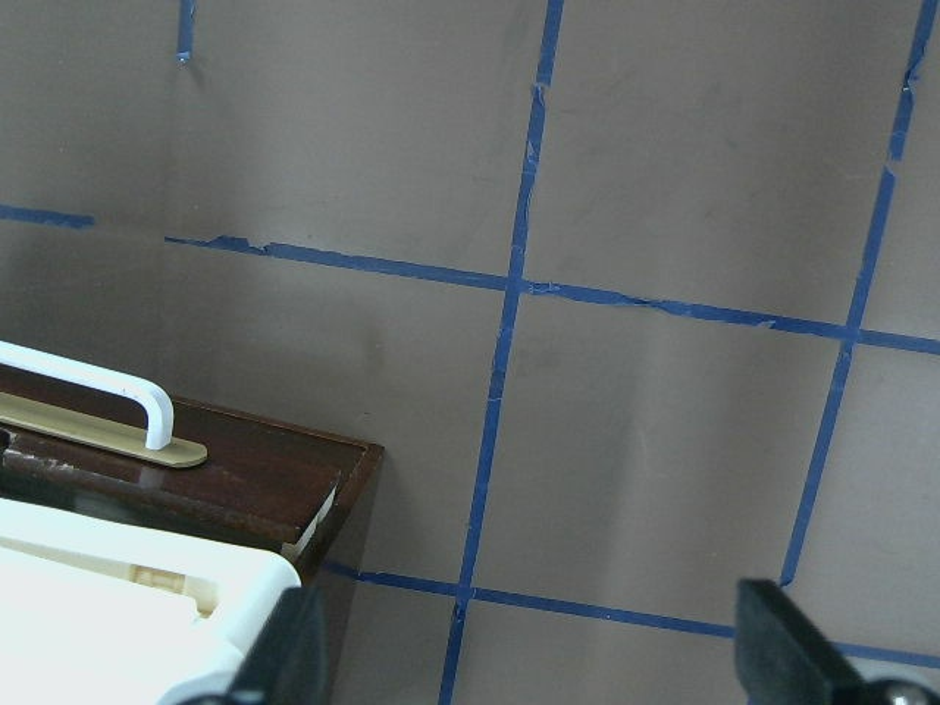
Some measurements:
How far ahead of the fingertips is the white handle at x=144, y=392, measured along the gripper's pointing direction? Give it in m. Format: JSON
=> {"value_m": 0.180}
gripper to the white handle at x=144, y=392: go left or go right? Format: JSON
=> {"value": "left"}
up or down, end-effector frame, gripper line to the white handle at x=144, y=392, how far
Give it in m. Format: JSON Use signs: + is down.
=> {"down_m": -0.018}
